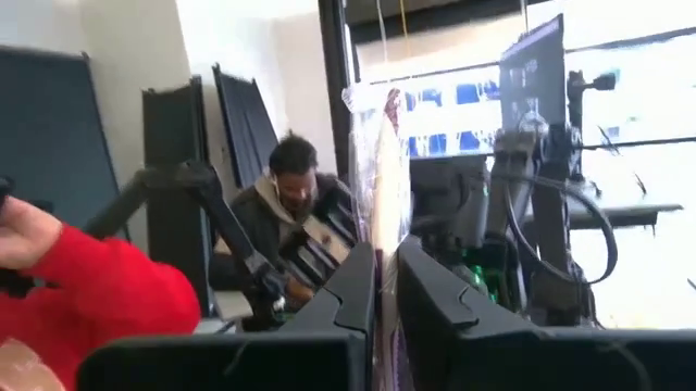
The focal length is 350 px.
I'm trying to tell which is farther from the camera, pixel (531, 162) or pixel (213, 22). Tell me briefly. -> Pixel (213, 22) is farther.
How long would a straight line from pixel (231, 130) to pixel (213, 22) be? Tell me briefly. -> About 0.92 m, straight-line.
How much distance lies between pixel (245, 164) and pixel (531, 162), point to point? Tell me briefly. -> ~2.15 m
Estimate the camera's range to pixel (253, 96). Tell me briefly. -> It's 2.64 m away.
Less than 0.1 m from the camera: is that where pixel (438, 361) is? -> Yes.
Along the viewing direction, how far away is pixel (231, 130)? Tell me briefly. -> 2.28 m or so.
